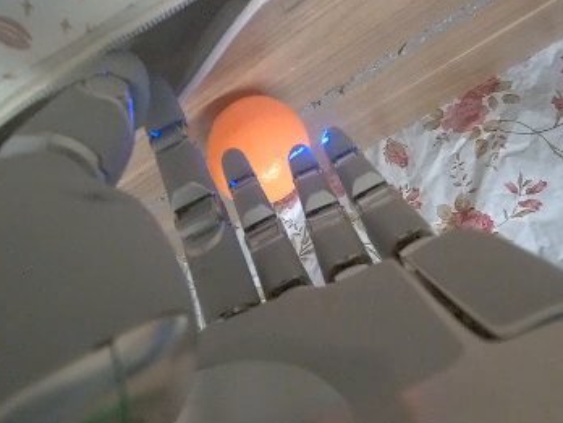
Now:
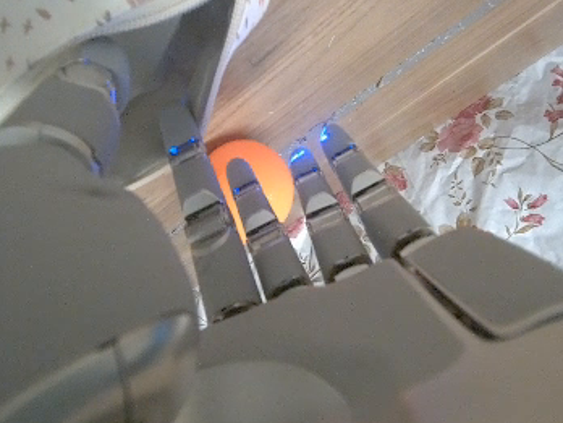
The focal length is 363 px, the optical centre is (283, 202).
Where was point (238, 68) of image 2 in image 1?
[267, 15]
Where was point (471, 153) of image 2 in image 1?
[475, 134]
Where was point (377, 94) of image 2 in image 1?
[396, 62]
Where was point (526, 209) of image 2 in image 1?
[525, 195]
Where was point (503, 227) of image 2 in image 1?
[501, 211]
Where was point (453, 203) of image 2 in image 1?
[453, 183]
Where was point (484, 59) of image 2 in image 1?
[503, 37]
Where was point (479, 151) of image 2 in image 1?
[484, 133]
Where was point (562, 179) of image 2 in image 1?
out of view
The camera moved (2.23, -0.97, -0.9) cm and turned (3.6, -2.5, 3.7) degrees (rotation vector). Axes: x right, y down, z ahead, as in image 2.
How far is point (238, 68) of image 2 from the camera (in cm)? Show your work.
Same point in image 1: (267, 15)
Lens distortion: small, but non-square pixels can throw off triangulation
Estimated depth ≈ 21.7 cm
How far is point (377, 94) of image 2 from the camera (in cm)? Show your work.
Same point in image 1: (396, 62)
Lens distortion: small, but non-square pixels can throw off triangulation
Estimated depth ≈ 34.5 cm
